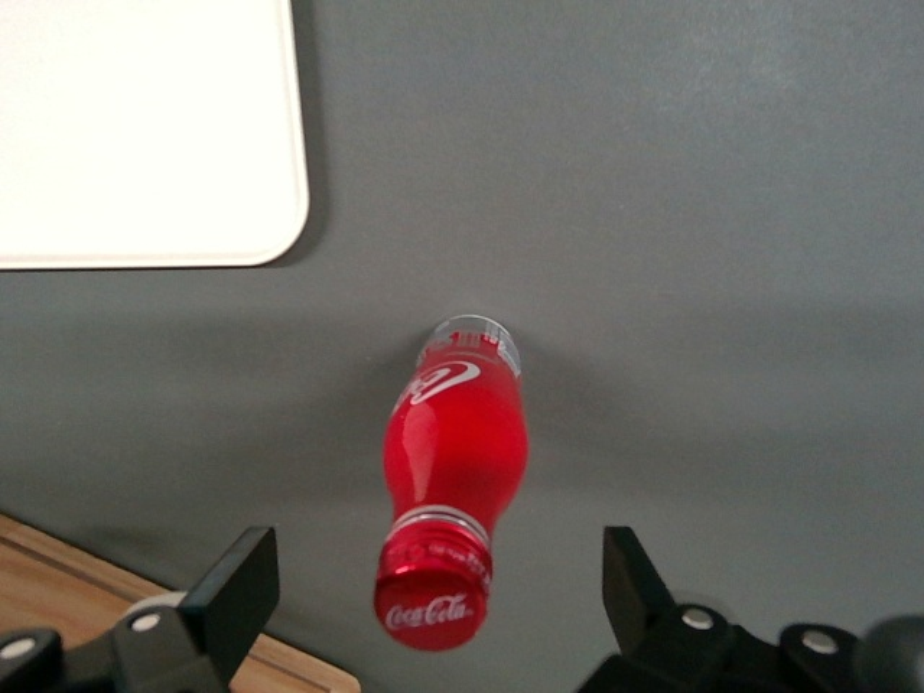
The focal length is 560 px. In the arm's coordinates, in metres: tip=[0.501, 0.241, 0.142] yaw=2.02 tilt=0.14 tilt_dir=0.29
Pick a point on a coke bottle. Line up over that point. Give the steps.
Coke bottle: pixel (451, 484)
Going straight down, the gripper lands at: (433, 538)
Error right in the image ≈ 0.005 m
Error up in the image ≈ 0.015 m
Image right, in the arm's axes = (cos(yaw), sin(yaw)) = (cos(2.02), sin(2.02)) = (-0.434, 0.901)
Image up, in the arm's axes = (-sin(yaw), cos(yaw)) = (-0.901, -0.434)
Move = error right * image right + error up * image up = 0.005 * (-0.434, 0.901) + 0.015 * (-0.901, -0.434) = (-0.016, -0.002) m
Goal = tip + move = (0.501, 0.241) + (-0.016, -0.002) = (0.485, 0.239) m
Length of the move = sqrt((-0.016)^2 + (-0.002)^2) = 0.016 m
Lined up already (within 0.02 m)? 0.016 < 0.02, so yes
